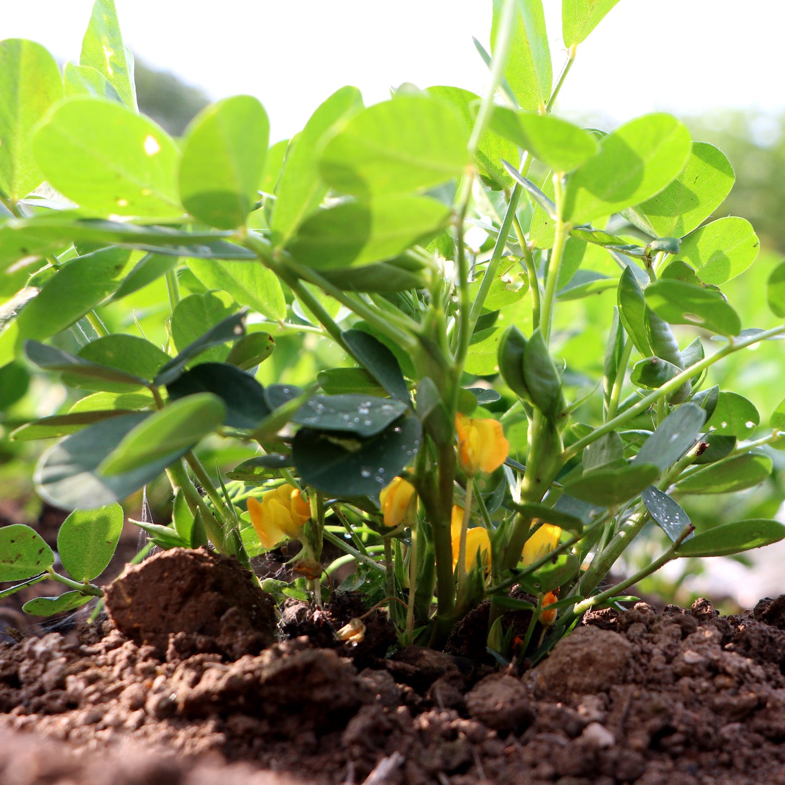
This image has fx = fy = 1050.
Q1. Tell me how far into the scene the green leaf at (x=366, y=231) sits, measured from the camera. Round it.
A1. 27 centimetres

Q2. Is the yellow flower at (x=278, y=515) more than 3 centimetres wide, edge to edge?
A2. no

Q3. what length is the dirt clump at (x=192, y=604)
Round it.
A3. 5 centimetres

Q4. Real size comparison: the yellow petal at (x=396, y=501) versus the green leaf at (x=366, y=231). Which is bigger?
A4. the green leaf

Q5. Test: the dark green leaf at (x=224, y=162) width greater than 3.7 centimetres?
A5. no

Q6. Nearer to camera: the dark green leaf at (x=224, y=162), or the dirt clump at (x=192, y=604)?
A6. the dark green leaf

